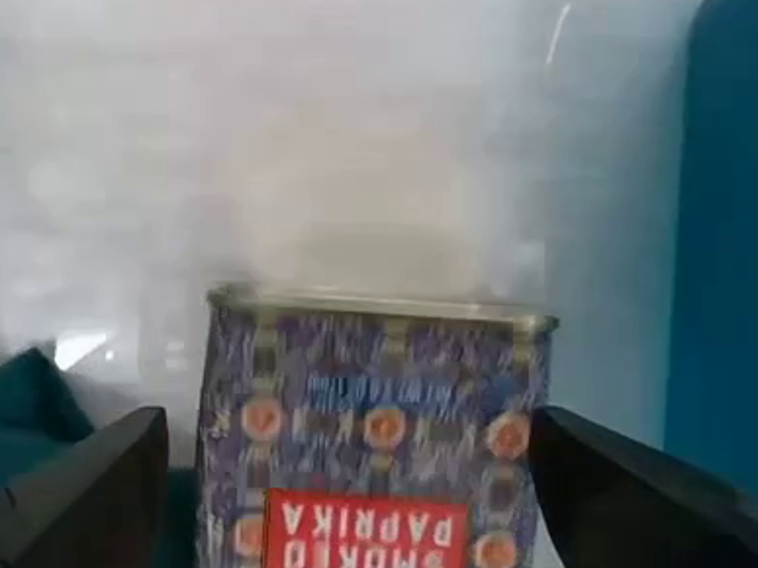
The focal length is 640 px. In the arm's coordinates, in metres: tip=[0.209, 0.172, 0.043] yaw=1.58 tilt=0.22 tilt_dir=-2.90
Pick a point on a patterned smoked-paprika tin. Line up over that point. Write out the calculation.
Patterned smoked-paprika tin: pixel (373, 488)
Where the gripper would land: (356, 439)
Offset right in the image ≈ 0.003 m
Offset up in the image ≈ -0.009 m
Image right, in the arm's axes = (cos(yaw), sin(yaw)) = (cos(1.58), sin(1.58)) = (-0.009, 1.000)
Image up, in the arm's axes = (-sin(yaw), cos(yaw)) = (-1.000, -0.009)
Move = offset right · image right + offset up · image up = 0.003 · (-0.009, 1.000) + (-0.009) · (-1.000, -0.009) = (0.009, 0.003) m
Target = tip + move = (0.209, 0.172) + (0.009, 0.003) = (0.218, 0.175) m
Length of the move = √(0.009² + 0.003²) = 0.009 m
Lined up before the move (within 0.02 m)? 0.009 < 0.02, so yes
